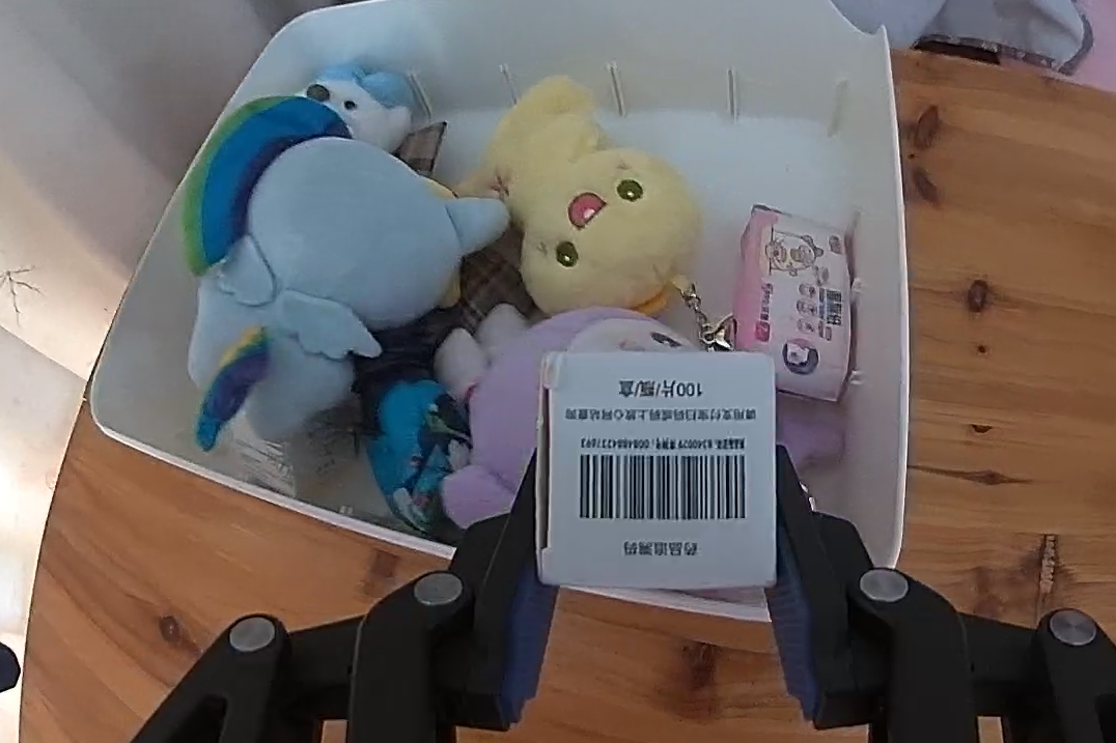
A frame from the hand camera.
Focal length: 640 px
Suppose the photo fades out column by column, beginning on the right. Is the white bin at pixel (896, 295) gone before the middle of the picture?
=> yes
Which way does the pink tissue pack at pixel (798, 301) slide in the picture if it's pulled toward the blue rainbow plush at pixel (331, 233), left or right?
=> left
